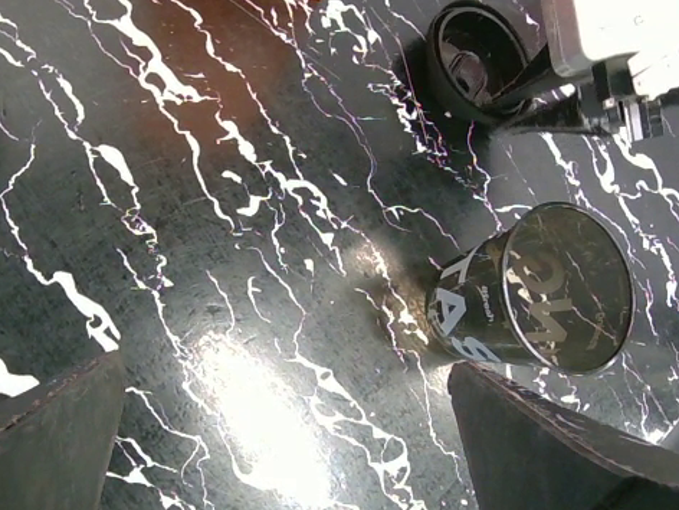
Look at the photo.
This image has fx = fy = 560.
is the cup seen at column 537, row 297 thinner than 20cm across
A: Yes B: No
A
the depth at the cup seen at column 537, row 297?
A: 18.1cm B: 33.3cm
B
